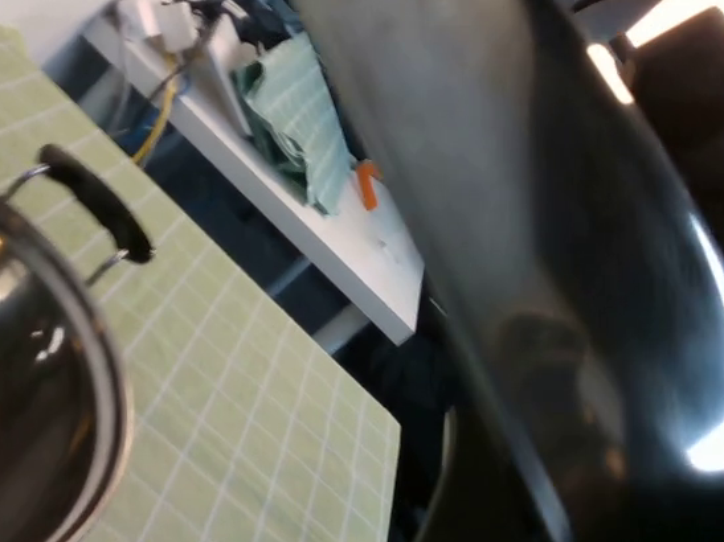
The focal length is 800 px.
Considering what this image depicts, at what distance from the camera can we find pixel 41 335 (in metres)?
0.421

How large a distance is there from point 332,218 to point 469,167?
1.099 meters

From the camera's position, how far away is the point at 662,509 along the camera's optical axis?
3.24 inches

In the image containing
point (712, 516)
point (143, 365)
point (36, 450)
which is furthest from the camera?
point (143, 365)

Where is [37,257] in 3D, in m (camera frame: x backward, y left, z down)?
(-0.418, 0.169, -0.007)

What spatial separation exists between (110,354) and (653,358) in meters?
0.363

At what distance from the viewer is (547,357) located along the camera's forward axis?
87 millimetres

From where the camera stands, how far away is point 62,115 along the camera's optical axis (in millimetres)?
794

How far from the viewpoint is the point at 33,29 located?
2.771 ft

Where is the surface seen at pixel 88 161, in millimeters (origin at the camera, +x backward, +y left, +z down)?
(-767, 262, -105)

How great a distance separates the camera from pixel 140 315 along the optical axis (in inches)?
26.35

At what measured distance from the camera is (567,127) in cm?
9.1

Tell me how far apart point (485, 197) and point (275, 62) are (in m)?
1.083

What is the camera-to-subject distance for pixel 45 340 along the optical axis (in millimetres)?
420

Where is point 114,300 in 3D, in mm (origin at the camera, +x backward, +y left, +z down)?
(-655, 202, 24)

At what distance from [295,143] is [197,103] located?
0.469 ft

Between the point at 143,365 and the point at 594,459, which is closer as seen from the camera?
the point at 594,459

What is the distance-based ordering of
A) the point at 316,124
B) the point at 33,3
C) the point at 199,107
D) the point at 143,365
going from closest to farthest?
the point at 143,365, the point at 33,3, the point at 199,107, the point at 316,124

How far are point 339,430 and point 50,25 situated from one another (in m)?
0.536

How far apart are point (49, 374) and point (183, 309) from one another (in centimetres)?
30.4

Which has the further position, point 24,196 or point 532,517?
point 24,196

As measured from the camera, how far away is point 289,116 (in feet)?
3.697
